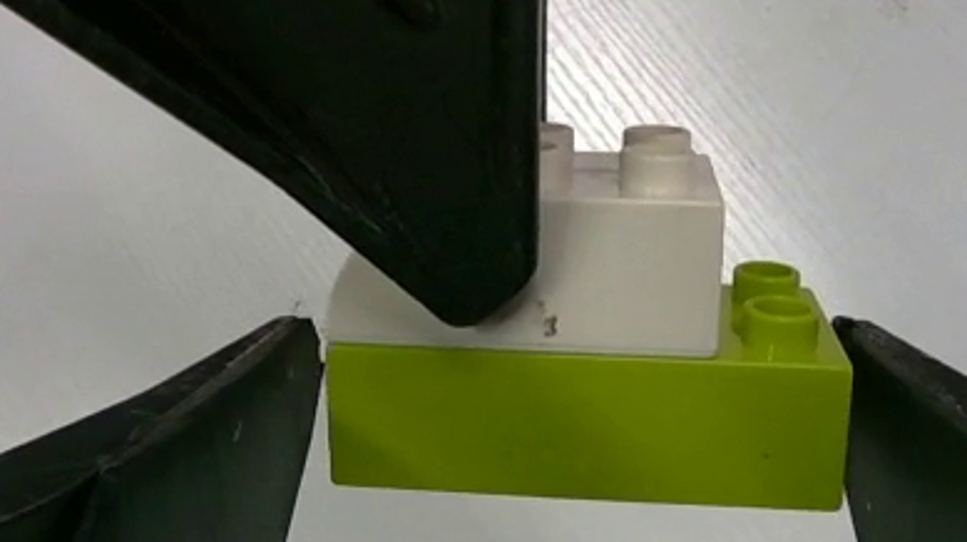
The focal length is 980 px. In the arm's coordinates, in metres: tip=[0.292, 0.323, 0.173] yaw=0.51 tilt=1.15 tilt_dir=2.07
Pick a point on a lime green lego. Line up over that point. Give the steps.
Lime green lego: pixel (742, 428)
Where the gripper would land: (565, 339)
Gap right in the image: about 0.021 m
Gap up in the image: about -0.015 m
Image right, in the arm's axes = (cos(yaw), sin(yaw)) = (cos(0.51), sin(0.51)) = (0.873, 0.488)
Image up, in the arm's axes = (-sin(yaw), cos(yaw)) = (-0.488, 0.873)
Move = gap right * image right + gap up * image up = 0.021 * (0.873, 0.488) + (-0.015) * (-0.488, 0.873) = (0.026, -0.003) m
Target = tip + move = (0.292, 0.323) + (0.026, -0.003) = (0.318, 0.320) m
Length of the move = sqrt(0.026^2 + (-0.003)^2) = 0.026 m
Lined up to begin with (within 0.02 m)? 0.026 >= 0.02, so no
